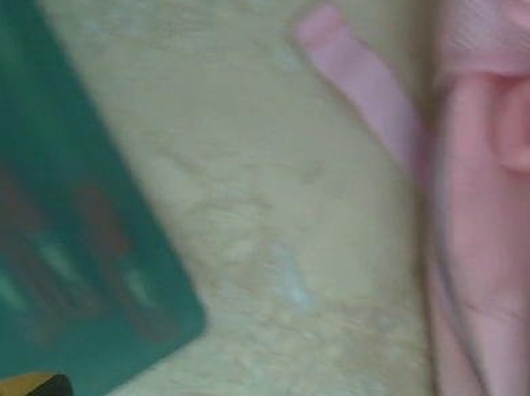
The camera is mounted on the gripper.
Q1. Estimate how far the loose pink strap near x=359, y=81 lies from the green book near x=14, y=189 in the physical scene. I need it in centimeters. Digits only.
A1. 15.3

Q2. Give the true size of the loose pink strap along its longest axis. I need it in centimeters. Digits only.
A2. 8.3

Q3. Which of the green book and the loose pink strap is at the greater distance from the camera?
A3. loose pink strap

